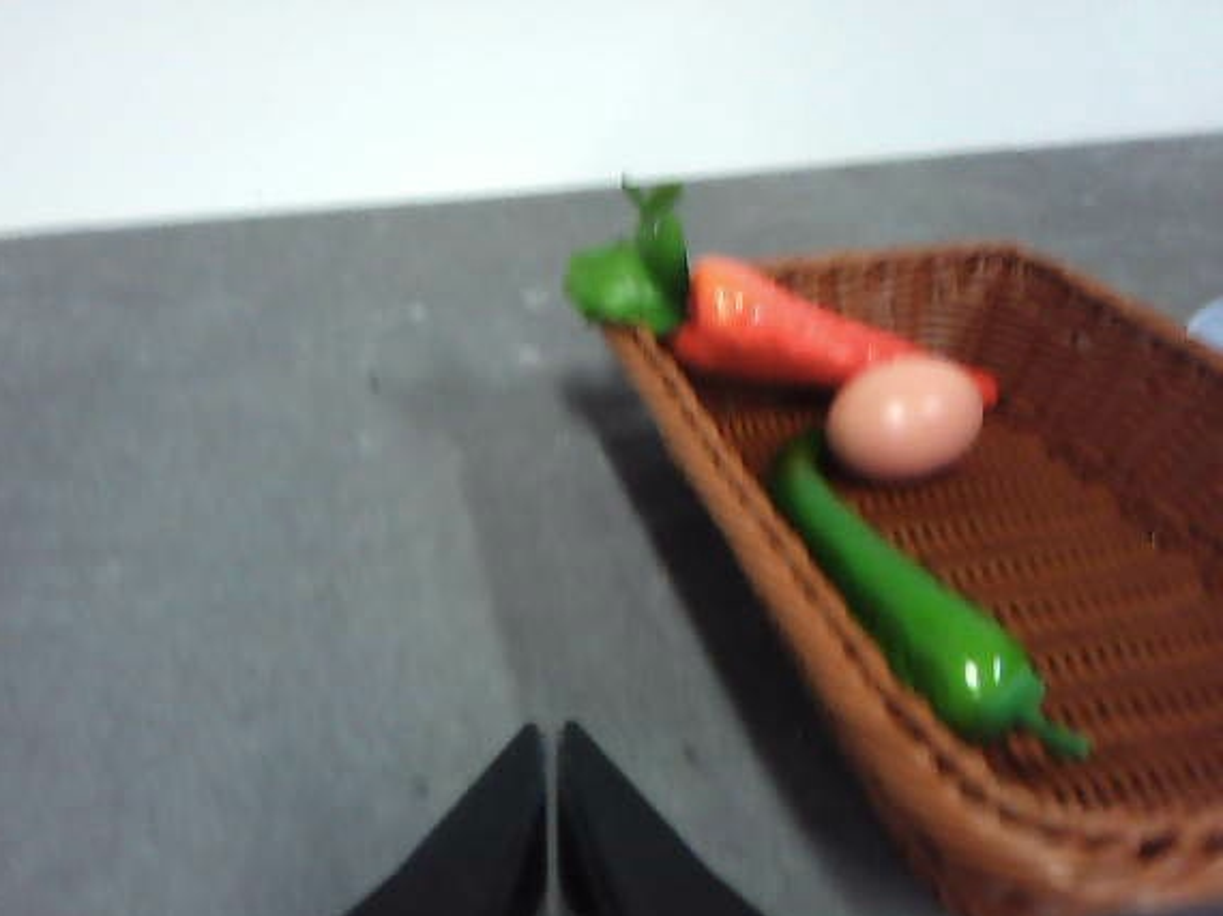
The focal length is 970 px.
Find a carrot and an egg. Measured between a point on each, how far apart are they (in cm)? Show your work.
Carrot: pixel (792, 333), depth ≈ 37.1 cm
Egg: pixel (902, 417), depth ≈ 34.6 cm
Gap in the image plane ≈ 4.7 cm
Depth gap = 37.1 - 34.6 = 2.5 cm
Distance = √(gap in the image plane² + depth gap²) = √(4.7² + 2.5²) = 5.3 cm
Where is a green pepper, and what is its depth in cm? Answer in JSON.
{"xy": [902, 599], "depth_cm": 27.0}
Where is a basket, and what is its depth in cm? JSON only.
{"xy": [968, 826], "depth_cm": 17.9}
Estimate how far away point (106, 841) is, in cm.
26.4
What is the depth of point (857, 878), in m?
0.25
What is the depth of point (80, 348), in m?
0.53
